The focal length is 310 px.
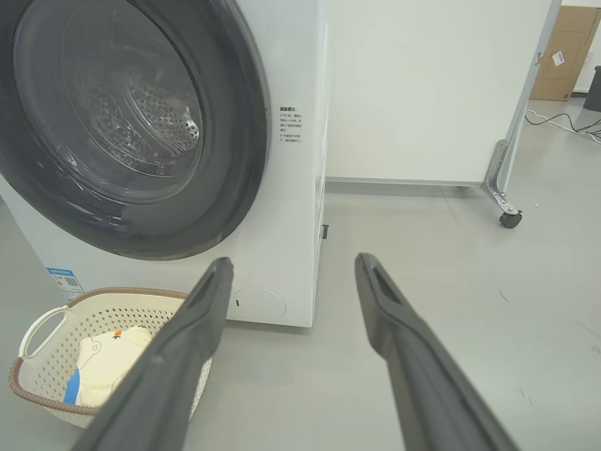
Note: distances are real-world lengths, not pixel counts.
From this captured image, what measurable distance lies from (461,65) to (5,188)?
1137mm

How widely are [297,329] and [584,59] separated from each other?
3066 mm

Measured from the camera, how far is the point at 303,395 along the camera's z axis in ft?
1.84

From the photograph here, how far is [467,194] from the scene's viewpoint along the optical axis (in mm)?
1173

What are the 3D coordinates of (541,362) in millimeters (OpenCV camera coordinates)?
(471, 269, 605)

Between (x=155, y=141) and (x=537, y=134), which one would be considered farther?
(x=537, y=134)

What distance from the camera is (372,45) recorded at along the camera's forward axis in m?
0.89

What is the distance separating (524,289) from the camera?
76.9cm

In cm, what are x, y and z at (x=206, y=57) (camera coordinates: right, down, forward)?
(-11.1, -19.9, 36.8)

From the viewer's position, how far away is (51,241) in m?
0.60

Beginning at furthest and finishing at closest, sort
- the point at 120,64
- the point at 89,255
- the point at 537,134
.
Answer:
the point at 537,134
the point at 89,255
the point at 120,64

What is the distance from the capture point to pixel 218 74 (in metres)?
0.37

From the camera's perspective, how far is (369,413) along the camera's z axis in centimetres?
53.4

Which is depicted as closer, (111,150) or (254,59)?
(254,59)

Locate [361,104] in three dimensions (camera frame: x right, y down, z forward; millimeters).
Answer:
(193, -379, 987)

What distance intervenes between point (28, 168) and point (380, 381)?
707 mm

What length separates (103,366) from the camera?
0.49 meters

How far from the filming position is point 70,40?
413 mm

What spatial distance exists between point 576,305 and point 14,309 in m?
1.34

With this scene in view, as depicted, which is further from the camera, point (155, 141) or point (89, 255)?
point (89, 255)

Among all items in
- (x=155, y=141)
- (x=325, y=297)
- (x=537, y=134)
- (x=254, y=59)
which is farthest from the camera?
(x=537, y=134)

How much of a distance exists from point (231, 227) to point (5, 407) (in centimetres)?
54.8

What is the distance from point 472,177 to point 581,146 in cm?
101.2
